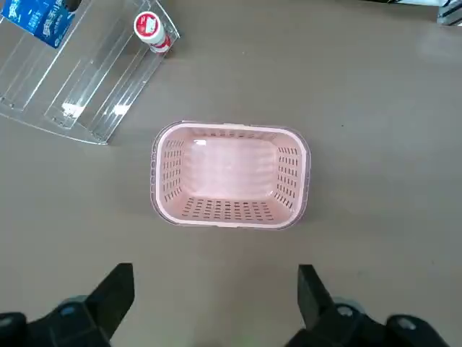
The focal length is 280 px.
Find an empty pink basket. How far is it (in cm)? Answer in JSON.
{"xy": [231, 222], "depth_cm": 55.4}
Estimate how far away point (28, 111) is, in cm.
57.3
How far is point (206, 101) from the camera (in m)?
0.685
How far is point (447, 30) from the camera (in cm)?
67.6
